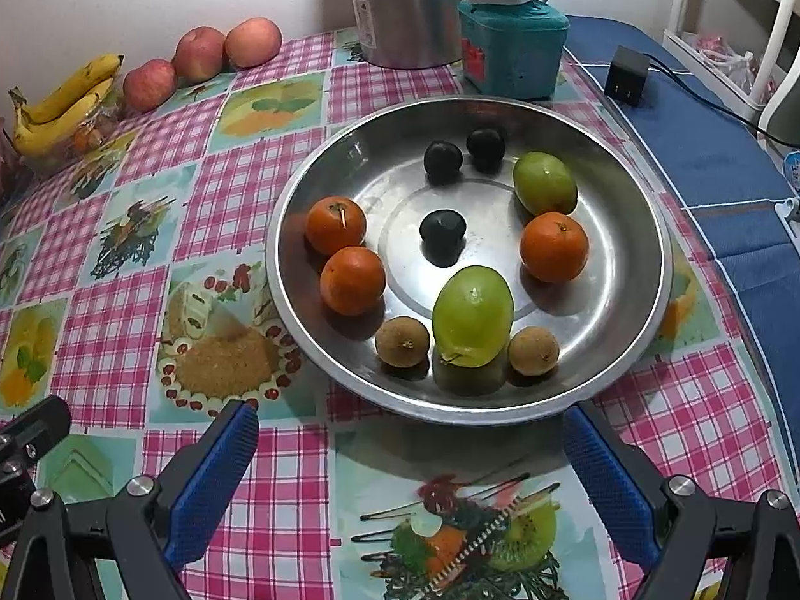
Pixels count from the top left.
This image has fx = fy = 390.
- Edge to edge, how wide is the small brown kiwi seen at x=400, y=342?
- I'd say 2.6 cm.
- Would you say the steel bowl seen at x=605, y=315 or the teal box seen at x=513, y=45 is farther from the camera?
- That would be the teal box.
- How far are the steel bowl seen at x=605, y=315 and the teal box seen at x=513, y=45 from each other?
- That's roughly 21.7 cm.
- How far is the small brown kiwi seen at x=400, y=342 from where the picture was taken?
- Maybe 18.5 cm.
